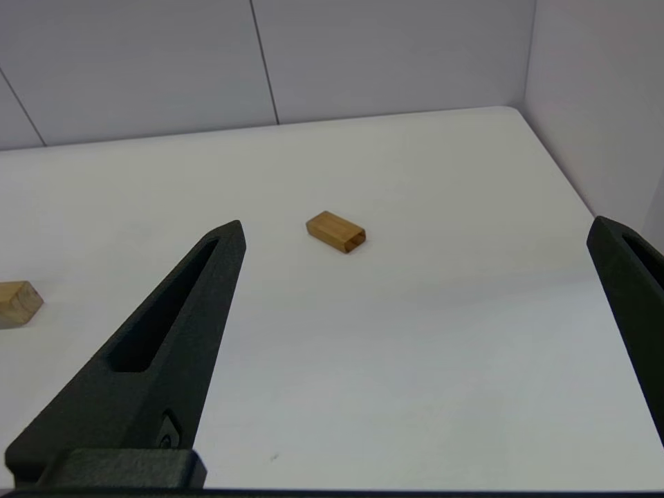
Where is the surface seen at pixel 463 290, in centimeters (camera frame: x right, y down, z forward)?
(11.0, 3.5, 36.5)

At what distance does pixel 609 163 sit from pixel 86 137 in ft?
2.363

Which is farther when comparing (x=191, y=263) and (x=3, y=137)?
(x=3, y=137)

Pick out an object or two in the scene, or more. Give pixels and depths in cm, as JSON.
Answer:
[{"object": "rectangular block", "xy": [336, 232], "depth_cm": 43.1}]

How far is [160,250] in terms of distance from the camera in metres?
0.475

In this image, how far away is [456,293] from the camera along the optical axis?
363 mm

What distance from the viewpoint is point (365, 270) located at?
40.4 centimetres

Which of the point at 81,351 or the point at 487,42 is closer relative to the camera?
the point at 81,351

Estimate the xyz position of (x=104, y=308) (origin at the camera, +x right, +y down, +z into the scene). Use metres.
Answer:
(-0.200, 0.053, 0.415)

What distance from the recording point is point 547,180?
1.558ft

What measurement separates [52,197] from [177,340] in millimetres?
618

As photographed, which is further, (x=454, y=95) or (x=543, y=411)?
(x=454, y=95)

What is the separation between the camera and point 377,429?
28.1 cm

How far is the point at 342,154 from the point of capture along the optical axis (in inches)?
23.15

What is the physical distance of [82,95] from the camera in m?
0.679

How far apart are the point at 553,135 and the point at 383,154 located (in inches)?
8.35

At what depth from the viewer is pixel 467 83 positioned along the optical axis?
24.89 inches

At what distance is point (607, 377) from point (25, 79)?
794mm
